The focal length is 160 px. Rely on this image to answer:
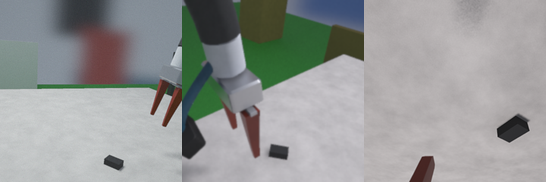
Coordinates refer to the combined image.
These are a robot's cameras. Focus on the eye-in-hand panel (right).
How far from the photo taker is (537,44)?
0.152 meters

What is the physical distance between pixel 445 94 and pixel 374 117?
0.422ft

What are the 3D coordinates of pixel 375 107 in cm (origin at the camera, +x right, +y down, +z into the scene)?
(-11.5, 2.5, 25.0)

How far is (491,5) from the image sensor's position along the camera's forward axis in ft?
0.452

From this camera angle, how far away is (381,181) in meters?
0.447

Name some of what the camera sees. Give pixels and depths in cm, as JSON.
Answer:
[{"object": "block", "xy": [512, 129], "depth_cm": 22.4}]

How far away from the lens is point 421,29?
162 millimetres

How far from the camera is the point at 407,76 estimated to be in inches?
8.00

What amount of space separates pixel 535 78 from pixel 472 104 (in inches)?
3.63

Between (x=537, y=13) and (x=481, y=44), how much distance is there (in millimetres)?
60

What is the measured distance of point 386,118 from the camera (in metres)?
0.265

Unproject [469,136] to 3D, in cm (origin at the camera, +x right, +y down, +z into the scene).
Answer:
(2.7, 8.0, 27.4)

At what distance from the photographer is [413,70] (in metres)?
0.197

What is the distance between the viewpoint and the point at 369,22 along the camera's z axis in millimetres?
166
